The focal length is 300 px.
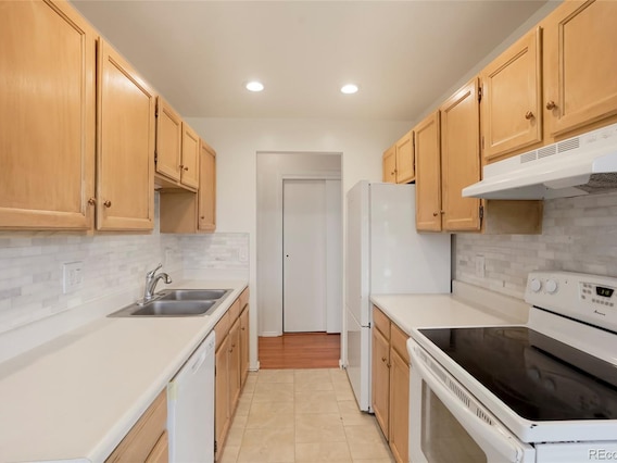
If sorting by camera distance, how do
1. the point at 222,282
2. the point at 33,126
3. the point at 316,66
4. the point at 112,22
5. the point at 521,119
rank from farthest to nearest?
the point at 222,282, the point at 316,66, the point at 112,22, the point at 521,119, the point at 33,126

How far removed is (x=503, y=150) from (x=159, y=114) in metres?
1.72

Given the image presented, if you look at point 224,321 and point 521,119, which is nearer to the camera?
point 521,119

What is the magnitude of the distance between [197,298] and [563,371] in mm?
2092

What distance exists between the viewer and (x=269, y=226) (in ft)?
12.7

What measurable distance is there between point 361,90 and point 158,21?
4.56ft

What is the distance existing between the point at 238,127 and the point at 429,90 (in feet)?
5.61

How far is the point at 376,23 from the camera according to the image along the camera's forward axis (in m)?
1.56

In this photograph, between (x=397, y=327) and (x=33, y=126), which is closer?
(x=33, y=126)

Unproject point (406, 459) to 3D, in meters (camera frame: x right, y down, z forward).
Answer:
(0.49, 1.13, 1.49)

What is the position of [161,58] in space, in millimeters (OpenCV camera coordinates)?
(-931, -1095, 1914)

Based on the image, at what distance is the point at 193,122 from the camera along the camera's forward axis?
2.90 metres

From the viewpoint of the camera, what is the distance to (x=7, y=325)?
106cm

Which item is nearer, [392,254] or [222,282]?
[392,254]

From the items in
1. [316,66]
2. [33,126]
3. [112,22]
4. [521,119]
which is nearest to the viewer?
[33,126]

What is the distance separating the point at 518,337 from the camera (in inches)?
49.8

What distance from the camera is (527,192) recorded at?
125 cm

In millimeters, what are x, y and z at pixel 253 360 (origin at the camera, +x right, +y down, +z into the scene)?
(-525, 1233, 2892)

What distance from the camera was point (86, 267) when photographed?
151cm

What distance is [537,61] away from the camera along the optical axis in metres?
1.13

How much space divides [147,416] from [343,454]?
55.7 inches

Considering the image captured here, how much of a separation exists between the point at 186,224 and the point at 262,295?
1791mm

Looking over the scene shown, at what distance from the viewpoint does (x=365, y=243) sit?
214cm
